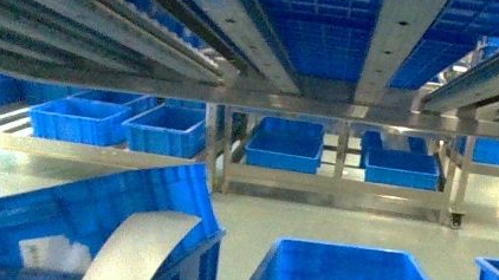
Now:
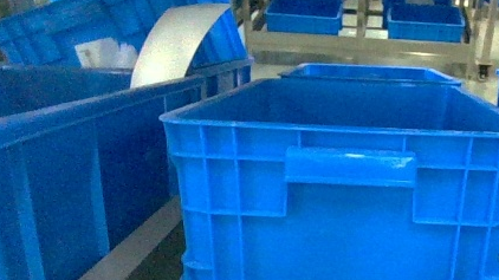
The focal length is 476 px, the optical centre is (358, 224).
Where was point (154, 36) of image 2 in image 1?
[111, 246]
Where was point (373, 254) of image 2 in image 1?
out of view
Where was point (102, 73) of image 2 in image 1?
out of view
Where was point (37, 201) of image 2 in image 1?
out of view
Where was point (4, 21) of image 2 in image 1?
out of view
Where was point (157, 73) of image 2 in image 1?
out of view
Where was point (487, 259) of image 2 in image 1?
out of view
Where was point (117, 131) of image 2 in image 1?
out of view
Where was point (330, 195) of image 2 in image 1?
out of view
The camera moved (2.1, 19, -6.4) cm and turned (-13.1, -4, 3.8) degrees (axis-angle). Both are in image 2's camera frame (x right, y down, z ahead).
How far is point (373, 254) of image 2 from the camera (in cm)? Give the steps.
Same point in image 1: out of view, so can't triangulate
Depth: about 42.1 cm
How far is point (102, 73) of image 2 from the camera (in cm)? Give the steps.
Same point in image 1: out of view, so can't triangulate
Depth: about 72.7 cm
